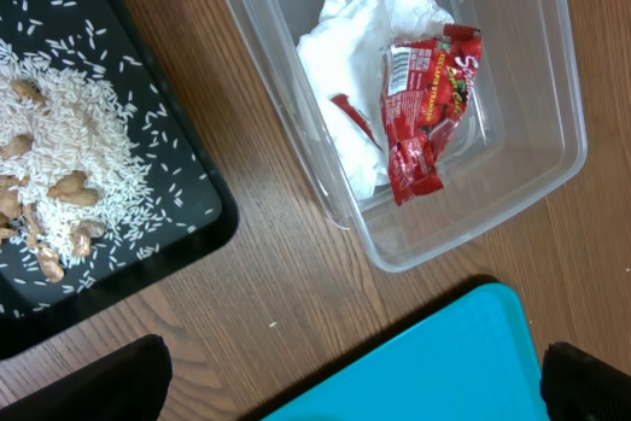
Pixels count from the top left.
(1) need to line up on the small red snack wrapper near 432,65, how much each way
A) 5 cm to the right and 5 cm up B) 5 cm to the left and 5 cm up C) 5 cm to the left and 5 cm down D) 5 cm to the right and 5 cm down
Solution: A) 5 cm to the right and 5 cm up
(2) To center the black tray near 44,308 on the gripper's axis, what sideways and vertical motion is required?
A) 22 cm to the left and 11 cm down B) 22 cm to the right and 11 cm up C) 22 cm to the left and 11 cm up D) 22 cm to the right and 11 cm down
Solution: A) 22 cm to the left and 11 cm down
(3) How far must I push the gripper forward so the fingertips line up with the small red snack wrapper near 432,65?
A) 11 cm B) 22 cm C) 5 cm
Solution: B) 22 cm
